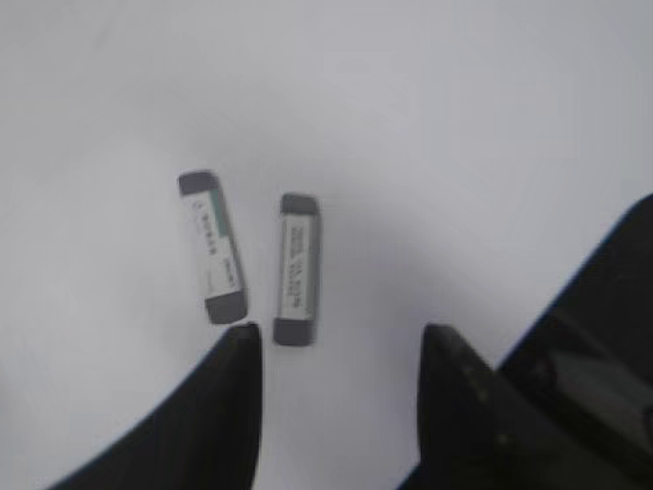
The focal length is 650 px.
I need to know if pixel [461, 117] is closer than 700 mm to the camera.
yes
please estimate depth for pixel [141, 183]
I need it in millimetres. A rough figure will do. Tell me briefly.
In camera coordinates, pixel [141, 183] has a depth of 288 mm.
Can you tell how far pixel [562, 170] is from the camera? I need it in millimetres. A rough figure will do. Tell me briefly.
The distance from the camera to pixel [562, 170] is 310 mm.
What's the depth of pixel [526, 327] in this frame? I need it in millimetres. A rough figure will do. Tell me briefly.
From the lens, pixel [526, 327] is about 294 mm away.
distance from camera to pixel [276, 237]? I need it in millimetres. A rough figure will do. Tell me briefly.
The camera's distance to pixel [276, 237] comes out to 290 mm.
Estimate how far from the lens pixel [286, 292] is. I need it in millimetres. A rough figure will do. Tell me briefly.
In camera coordinates, pixel [286, 292] has a depth of 283 mm.
